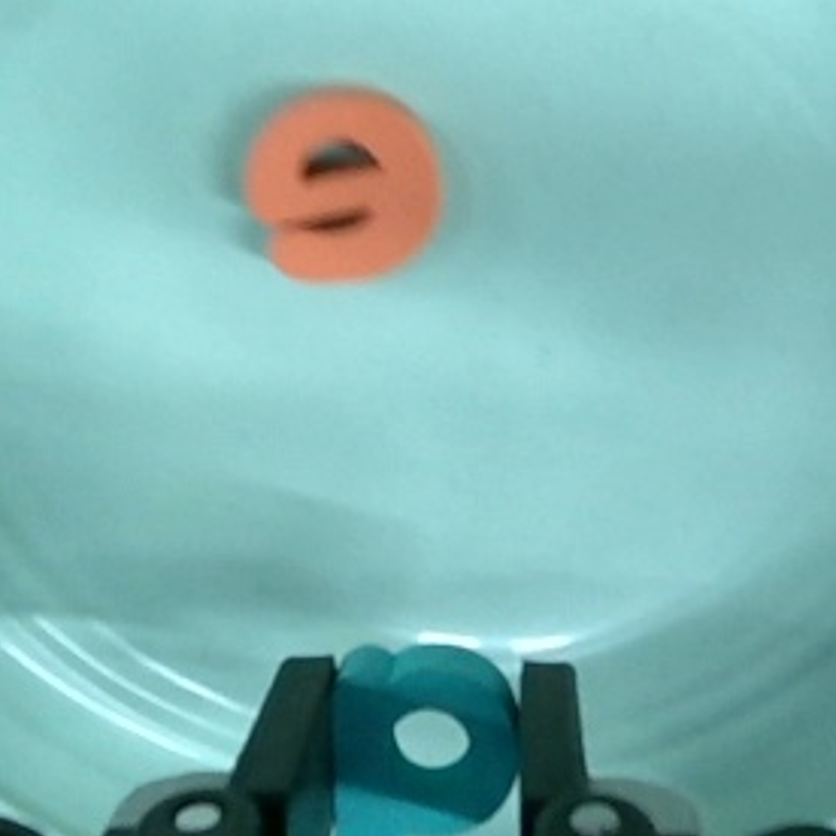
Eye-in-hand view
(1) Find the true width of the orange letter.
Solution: Approximately 2.6 cm
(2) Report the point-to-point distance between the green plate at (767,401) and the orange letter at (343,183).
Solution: Approximately 7.4 cm
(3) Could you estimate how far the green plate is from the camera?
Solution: Approximately 18.2 cm
